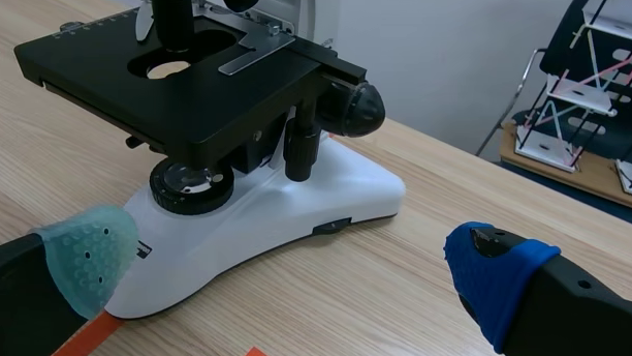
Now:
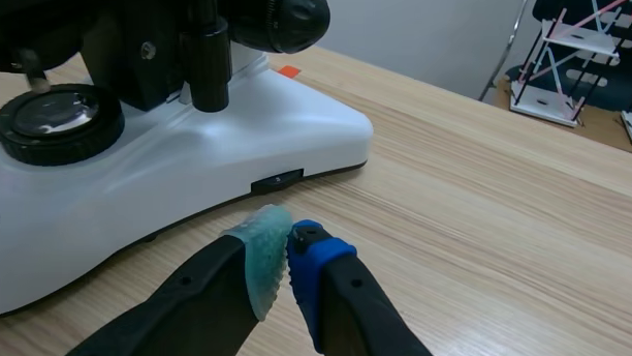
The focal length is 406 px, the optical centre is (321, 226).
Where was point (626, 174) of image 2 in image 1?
[602, 231]
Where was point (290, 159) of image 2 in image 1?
[343, 210]
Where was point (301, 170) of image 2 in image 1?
[349, 218]
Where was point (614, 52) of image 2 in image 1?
[610, 109]
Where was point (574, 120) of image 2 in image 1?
[572, 166]
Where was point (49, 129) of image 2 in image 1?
[190, 190]
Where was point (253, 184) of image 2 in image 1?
[314, 228]
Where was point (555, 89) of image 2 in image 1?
[556, 136]
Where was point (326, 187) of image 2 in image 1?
[367, 231]
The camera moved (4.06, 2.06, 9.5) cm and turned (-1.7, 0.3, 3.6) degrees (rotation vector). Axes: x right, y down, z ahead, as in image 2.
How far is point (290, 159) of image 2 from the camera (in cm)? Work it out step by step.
Match in image 1: (343, 210)
Lens distortion: small
With the camera's turn undone = (343, 210) rotated by (1.7, -0.3, -3.6) degrees = (339, 197)
Disparity in x = 339 - 290 = 49 px
Pixels from centre = 339 - 321 = 18 px
Depth = (focal length × move right - pixels from centre × move ahead) / disparity = (406 × 4.06 - 18 × 9.5) / 49 = (1648.36 - 171) / 49 = 1477.36 / 49 = 30.2 cm
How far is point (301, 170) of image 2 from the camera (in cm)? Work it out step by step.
Match in image 1: (349, 218)
Lens distortion: small
With the camera's turn undone = (349, 218) rotated by (1.7, -0.3, -3.6) degrees = (346, 204)
Disparity in x = 346 - 301 = 45 px
Pixels from centre = 346 - 321 = 25 px
Depth = (focal length × move right - pixels from centre × move ahead) / disparity = (406 × 4.06 - 25 × 9.5) / 45 = (1648.36 - 237.5) / 45 = 1410.86 / 45 = 31.4 cm
